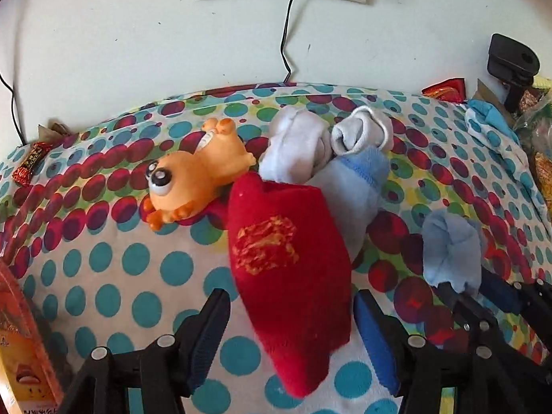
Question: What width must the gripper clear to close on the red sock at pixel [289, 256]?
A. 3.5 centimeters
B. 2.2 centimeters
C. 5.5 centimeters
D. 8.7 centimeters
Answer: C

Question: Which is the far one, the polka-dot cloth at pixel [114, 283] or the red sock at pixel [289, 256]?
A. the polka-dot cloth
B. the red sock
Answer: A

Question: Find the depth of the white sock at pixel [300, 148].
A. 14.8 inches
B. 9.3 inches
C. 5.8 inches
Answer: C

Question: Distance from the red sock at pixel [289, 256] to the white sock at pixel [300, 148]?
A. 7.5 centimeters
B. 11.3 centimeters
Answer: A

